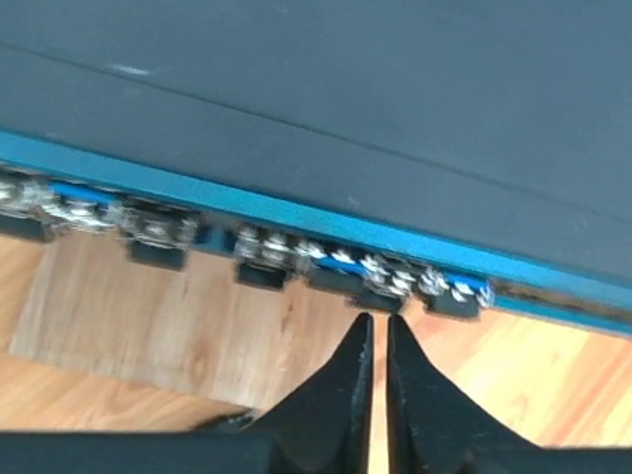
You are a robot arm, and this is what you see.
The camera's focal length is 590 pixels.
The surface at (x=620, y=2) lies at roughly 0.15 m from the camera.
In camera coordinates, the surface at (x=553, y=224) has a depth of 0.13 m.
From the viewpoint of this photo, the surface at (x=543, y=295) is 0.14 m away.
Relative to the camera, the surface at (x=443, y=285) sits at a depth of 0.13 m.
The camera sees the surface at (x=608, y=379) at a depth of 0.47 m.
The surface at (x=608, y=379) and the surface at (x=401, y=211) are 0.43 m apart.
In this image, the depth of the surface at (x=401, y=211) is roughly 0.12 m.
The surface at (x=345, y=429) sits 0.08 m from the camera.
